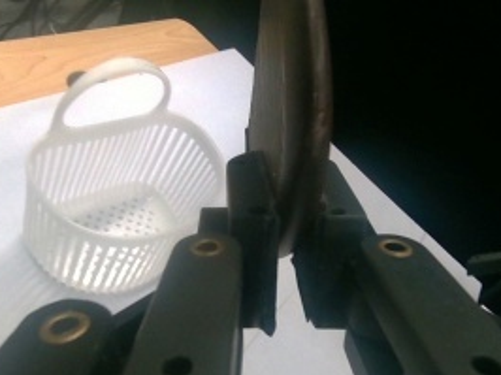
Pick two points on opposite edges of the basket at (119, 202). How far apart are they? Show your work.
Actual size ≈ 14.5 cm
Edges: (43, 267), (168, 111)
Apparent size = √((168 − 43)² + (267 − 111)²) = 200 px
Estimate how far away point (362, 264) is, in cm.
8.0
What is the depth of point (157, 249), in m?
0.270
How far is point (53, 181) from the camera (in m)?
0.292
